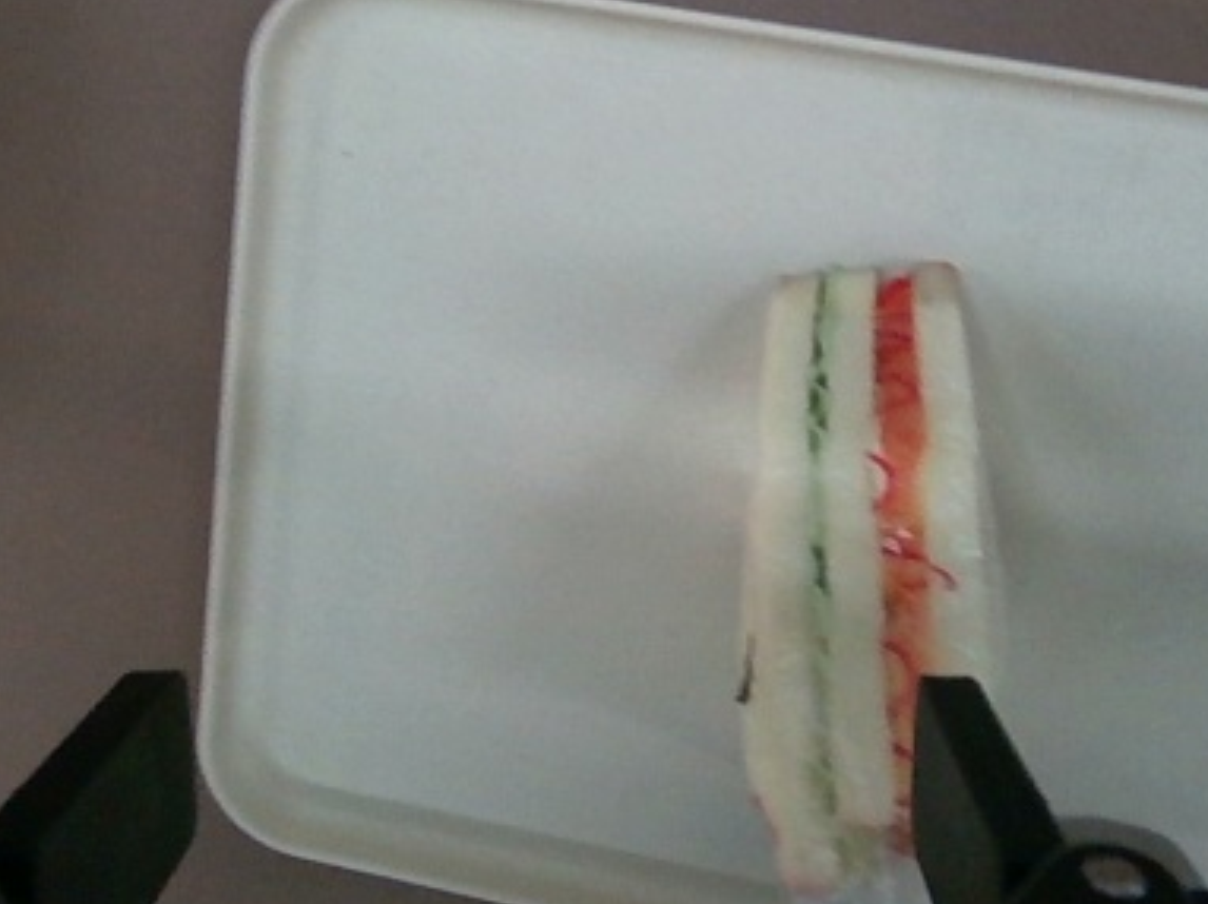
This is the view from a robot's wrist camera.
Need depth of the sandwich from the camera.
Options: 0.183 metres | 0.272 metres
0.272 metres
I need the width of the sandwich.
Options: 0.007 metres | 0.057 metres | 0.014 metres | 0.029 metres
0.057 metres
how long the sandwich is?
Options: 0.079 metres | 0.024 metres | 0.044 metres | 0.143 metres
0.143 metres
